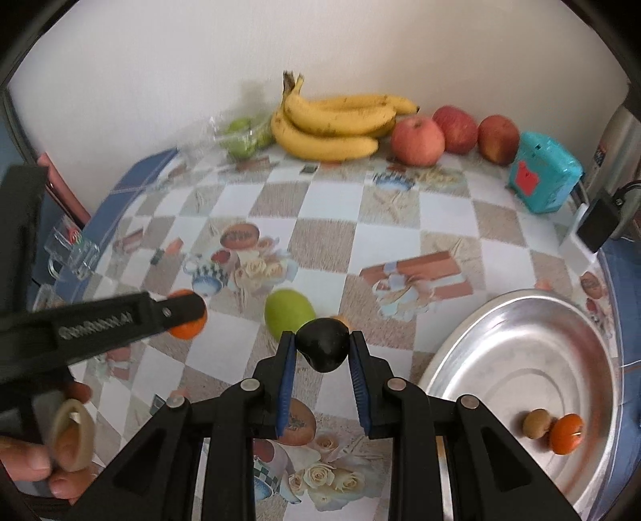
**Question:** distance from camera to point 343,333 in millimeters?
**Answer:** Approx. 113 millimetres.

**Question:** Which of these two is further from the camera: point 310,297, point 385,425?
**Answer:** Point 310,297.

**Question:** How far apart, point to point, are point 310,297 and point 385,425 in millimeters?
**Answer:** Approx. 158 millimetres.

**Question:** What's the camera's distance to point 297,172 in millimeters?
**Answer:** Approx. 311 millimetres.

